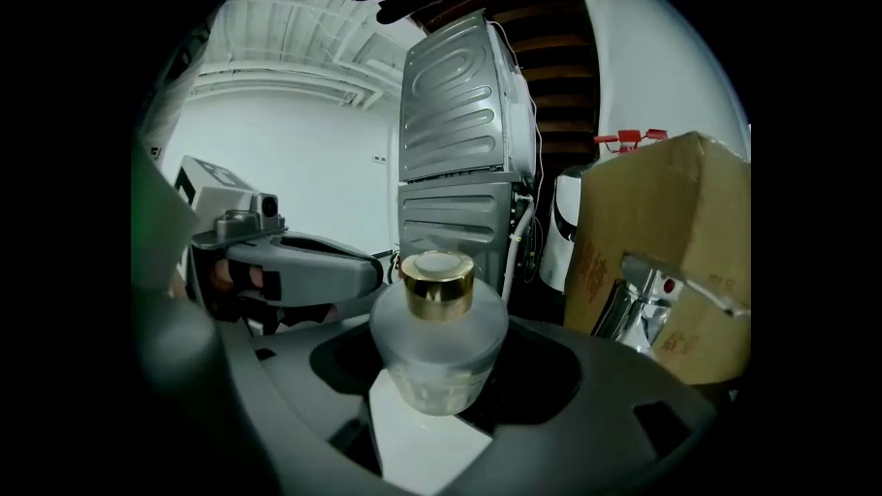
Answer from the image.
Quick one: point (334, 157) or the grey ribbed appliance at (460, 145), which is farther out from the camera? Point (334, 157)
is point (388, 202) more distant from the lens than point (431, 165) Yes
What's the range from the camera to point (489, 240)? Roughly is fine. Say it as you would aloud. Forty-two centimetres
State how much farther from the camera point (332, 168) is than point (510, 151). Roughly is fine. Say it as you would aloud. One hundred six centimetres
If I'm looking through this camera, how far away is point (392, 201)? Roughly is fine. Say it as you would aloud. Two hundred twenty-one centimetres
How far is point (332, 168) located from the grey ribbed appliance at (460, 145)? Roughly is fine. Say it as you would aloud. One hundred eighty-four centimetres
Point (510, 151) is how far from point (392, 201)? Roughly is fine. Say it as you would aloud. Two hundred fourteen centimetres
